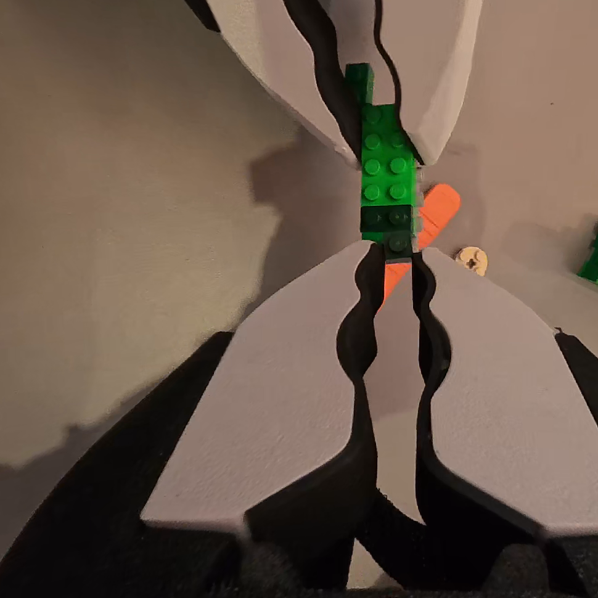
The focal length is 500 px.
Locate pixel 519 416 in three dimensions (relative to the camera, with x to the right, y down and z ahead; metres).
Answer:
(0.035, 0.018, 0.073)

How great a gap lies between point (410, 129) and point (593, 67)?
0.13 m

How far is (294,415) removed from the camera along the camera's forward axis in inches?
3.13

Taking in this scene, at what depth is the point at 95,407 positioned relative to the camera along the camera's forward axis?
0.761 feet

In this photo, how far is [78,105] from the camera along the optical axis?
0.666 feet

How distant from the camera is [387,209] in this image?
0.15 m

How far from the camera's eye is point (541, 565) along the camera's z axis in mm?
54

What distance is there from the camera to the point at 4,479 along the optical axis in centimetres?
23.8

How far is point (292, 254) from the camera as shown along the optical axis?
0.22 m

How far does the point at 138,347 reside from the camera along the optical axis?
226 millimetres

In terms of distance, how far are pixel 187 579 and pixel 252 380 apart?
32mm

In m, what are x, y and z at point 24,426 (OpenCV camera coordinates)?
(-0.108, 0.052, 0.233)

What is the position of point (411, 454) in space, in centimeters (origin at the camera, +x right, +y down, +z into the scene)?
(5.8, 7.7, 24.3)

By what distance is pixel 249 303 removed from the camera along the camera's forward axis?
0.731 feet
